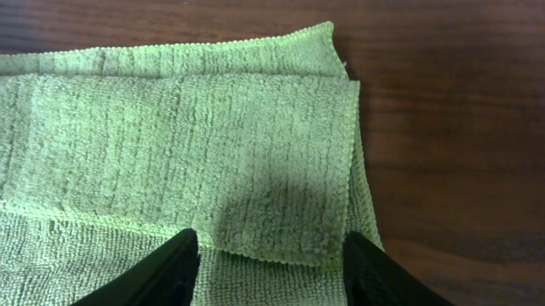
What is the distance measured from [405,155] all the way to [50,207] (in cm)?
15.9

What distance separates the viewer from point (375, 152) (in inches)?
5.03

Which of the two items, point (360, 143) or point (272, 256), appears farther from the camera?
point (360, 143)

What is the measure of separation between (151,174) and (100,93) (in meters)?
0.045

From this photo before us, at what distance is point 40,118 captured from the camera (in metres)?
0.127

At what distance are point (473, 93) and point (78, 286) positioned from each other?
197 millimetres

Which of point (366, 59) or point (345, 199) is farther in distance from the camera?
point (366, 59)

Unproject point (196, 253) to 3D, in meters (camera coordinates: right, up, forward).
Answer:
(-0.025, -0.035, 0.094)

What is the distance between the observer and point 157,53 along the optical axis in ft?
0.471

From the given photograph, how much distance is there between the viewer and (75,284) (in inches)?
4.52

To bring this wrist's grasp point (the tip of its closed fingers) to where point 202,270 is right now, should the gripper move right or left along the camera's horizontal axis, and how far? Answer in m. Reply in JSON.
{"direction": "left", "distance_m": 0.026}

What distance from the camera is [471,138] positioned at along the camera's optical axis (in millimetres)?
127

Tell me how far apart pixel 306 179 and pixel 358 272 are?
3.7cm

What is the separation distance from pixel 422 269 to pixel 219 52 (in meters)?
0.138

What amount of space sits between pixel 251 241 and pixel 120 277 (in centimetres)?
5.0

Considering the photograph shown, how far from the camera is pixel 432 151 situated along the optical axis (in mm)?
126

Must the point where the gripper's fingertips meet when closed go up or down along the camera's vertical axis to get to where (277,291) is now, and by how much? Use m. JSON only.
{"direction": "down", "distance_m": 0.019}

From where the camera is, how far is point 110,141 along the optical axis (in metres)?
0.117

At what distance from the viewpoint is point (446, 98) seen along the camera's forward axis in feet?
0.432

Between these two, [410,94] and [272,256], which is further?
[410,94]

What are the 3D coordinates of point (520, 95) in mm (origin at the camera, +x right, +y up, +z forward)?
(119, 27, 130)

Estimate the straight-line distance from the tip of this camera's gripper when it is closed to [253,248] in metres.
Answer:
0.010

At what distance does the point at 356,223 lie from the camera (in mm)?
116

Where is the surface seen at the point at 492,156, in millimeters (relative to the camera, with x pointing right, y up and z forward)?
(101, -2, 124)

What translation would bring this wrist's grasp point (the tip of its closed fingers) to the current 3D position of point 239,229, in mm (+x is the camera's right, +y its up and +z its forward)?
(-11, 5, 10)
